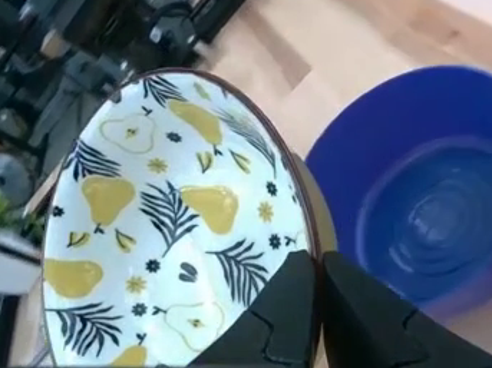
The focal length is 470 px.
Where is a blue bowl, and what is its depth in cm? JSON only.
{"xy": [422, 161], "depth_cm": 25.9}
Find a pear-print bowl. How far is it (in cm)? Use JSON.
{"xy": [180, 221], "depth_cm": 19.0}
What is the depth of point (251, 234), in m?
0.167
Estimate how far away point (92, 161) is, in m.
0.191
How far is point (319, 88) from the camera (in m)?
0.363
